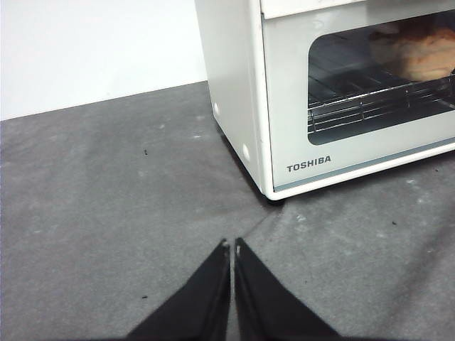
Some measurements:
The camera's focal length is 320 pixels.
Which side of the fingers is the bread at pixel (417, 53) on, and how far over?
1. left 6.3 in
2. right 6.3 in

2

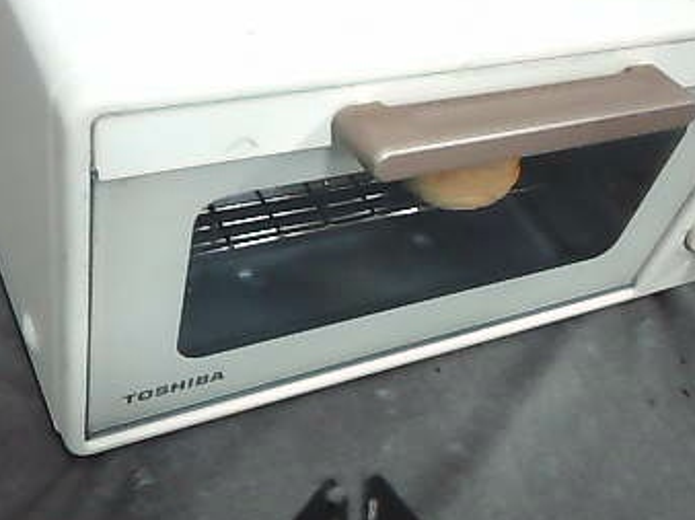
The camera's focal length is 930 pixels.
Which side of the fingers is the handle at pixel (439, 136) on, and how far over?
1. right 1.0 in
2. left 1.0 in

1

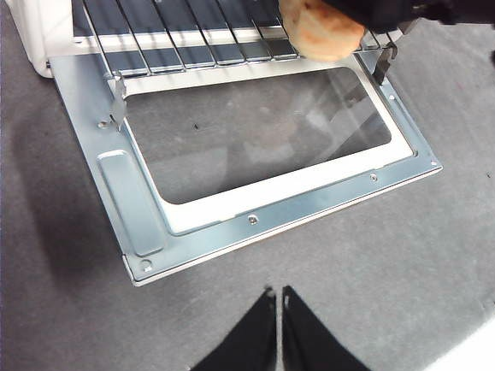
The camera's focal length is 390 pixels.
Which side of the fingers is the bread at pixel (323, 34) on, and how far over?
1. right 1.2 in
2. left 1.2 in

1

